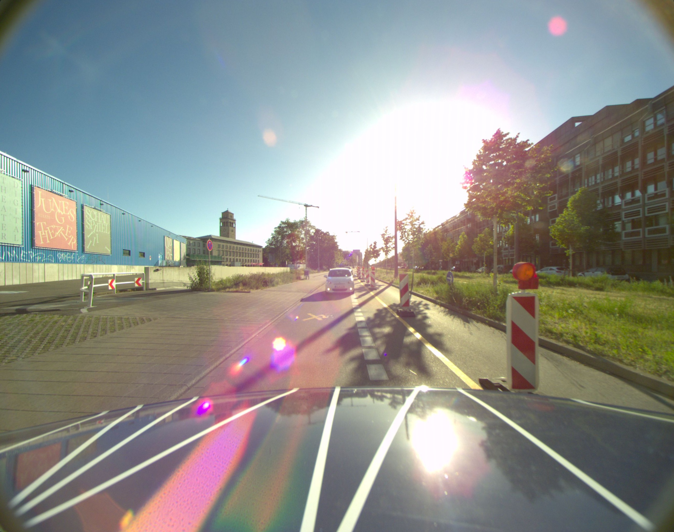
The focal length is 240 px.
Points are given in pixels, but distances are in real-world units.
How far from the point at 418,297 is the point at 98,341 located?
10983 mm

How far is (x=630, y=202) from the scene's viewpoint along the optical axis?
99.9 feet

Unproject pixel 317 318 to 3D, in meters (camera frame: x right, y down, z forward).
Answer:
(-0.67, 1.63, 7.68)

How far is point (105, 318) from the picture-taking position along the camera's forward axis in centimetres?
695

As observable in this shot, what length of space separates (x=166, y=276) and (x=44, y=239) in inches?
379

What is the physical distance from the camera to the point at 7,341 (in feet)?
15.7

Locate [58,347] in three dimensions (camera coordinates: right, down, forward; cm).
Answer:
(-551, 155, 466)

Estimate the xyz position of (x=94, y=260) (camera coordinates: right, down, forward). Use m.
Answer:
(-23.51, -0.77, 22.82)

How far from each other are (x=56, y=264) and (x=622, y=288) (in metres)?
37.4

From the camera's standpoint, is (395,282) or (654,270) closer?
(395,282)

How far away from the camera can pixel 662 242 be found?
86.8ft

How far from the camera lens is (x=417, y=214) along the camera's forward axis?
1739cm

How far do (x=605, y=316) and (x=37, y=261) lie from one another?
3017cm

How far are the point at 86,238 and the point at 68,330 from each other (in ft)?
76.6

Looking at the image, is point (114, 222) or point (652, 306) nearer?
point (652, 306)

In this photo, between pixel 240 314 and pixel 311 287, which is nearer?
pixel 240 314

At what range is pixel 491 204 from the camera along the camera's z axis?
312 inches

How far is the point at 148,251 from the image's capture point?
34.8m

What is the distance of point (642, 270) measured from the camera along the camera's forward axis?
29.3 meters

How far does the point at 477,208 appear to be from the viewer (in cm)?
785

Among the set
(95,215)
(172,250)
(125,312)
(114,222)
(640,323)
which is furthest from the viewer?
(172,250)

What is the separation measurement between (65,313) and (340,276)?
38.7 ft

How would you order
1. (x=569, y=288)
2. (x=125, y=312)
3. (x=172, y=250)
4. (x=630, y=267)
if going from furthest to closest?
1. (x=172, y=250)
2. (x=630, y=267)
3. (x=569, y=288)
4. (x=125, y=312)
